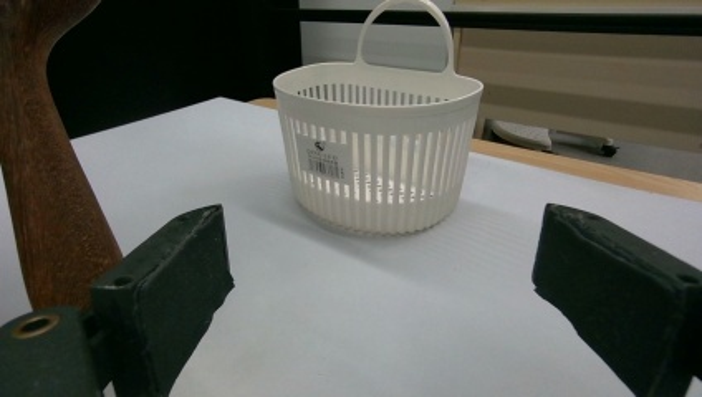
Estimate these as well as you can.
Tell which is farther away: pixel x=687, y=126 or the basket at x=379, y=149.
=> Pixel x=687, y=126.
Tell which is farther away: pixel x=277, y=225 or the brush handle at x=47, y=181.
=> Pixel x=277, y=225.
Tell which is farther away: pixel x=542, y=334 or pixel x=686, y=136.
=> Pixel x=686, y=136.
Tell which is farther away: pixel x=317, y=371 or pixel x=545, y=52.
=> Pixel x=545, y=52.
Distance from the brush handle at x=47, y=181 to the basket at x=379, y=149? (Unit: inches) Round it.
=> Approx. 7 in.
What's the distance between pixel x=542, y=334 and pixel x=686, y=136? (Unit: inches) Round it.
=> Approx. 52 in.
